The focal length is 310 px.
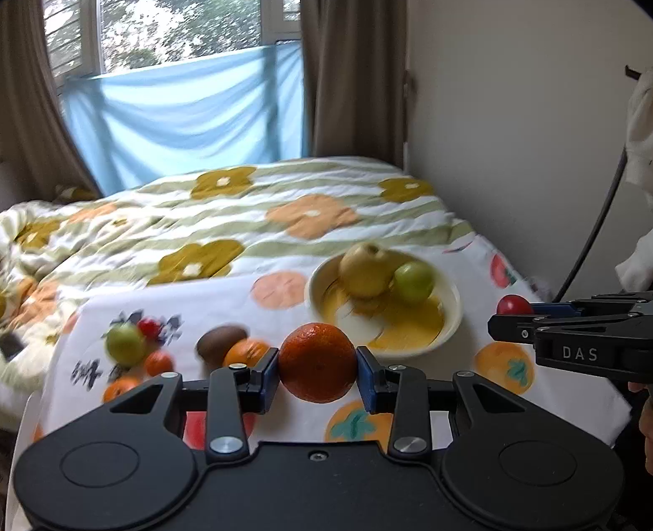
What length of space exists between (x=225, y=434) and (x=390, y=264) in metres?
0.357

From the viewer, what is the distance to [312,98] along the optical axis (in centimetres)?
140.1

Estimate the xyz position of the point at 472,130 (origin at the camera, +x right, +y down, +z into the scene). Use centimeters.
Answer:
(55.4, -52.1, 101.4)

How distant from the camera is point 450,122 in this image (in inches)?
44.27

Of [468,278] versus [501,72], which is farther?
[501,72]

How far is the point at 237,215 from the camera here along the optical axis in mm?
987

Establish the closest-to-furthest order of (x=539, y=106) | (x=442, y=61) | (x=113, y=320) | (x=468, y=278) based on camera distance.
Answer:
(x=113, y=320), (x=468, y=278), (x=539, y=106), (x=442, y=61)

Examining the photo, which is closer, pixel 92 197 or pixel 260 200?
pixel 260 200

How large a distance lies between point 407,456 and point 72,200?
185.8 centimetres

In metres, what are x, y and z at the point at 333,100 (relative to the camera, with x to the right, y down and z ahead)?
(0.036, -0.798, 1.362)

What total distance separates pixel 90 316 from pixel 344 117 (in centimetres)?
139.9

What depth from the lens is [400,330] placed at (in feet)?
1.227

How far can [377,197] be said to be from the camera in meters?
1.095

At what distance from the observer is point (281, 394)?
30.8 centimetres

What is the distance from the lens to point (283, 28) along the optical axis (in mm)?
1233

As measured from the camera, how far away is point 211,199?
3.636 ft

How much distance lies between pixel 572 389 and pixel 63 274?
4.247ft

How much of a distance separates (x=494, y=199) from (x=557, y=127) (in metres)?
0.393

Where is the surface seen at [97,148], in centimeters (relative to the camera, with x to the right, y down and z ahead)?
(-123.5, -66.3, 127.1)

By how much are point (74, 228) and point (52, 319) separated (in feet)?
1.528

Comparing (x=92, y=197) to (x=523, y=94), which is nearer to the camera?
(x=523, y=94)

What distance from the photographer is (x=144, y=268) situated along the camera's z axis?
2.605 ft

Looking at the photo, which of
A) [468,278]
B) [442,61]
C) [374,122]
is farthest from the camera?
[374,122]
